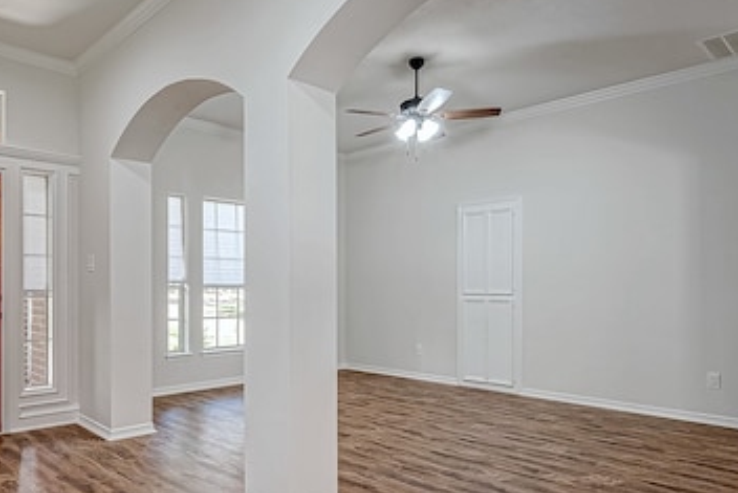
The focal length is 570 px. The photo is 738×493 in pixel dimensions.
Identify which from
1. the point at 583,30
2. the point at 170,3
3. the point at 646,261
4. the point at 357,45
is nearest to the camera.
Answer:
the point at 357,45

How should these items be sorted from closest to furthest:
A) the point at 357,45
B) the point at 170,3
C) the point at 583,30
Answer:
the point at 357,45 < the point at 170,3 < the point at 583,30

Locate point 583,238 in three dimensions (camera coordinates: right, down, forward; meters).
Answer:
(2.06, -0.06, 6.00)

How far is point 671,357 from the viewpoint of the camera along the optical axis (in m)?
5.45

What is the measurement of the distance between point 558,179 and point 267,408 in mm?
4392

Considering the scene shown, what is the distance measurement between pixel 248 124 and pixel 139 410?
2576 millimetres

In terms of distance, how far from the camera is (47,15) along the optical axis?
386 centimetres

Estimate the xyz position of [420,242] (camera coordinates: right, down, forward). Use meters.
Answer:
(0.59, -0.03, 7.32)

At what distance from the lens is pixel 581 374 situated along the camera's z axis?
5.95 m

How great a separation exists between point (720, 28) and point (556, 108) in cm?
173

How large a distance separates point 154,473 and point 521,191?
4.71 meters

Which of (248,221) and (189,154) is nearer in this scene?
(248,221)

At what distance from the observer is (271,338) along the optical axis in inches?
110

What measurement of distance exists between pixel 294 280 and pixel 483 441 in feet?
8.13

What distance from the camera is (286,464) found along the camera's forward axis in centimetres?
268

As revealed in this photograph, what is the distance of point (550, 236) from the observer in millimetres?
6217

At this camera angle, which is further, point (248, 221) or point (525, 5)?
point (525, 5)

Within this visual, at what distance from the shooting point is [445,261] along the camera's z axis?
706 centimetres

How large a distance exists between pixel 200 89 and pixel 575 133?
3979mm

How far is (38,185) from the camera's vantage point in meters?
4.45

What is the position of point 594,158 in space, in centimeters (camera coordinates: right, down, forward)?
(212, -83, 597)

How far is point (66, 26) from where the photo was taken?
402cm

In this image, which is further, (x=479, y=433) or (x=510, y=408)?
(x=510, y=408)
